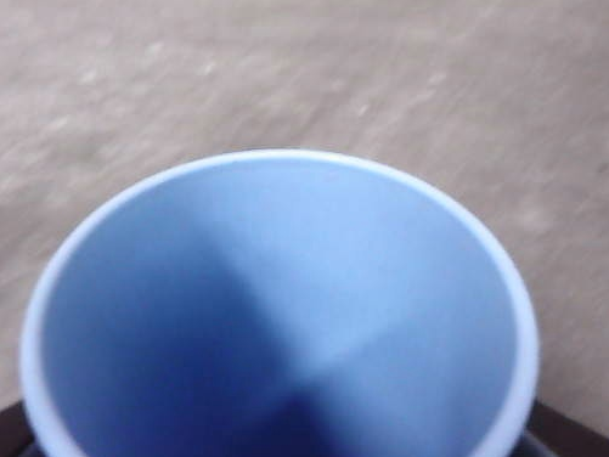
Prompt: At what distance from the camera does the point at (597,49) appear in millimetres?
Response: 397

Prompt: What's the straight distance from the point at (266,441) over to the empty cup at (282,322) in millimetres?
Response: 40

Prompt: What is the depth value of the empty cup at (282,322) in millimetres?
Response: 126

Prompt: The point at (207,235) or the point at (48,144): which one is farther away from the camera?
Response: point at (48,144)

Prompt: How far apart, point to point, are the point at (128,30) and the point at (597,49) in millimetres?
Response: 411

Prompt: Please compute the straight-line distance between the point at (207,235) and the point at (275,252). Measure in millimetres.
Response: 15

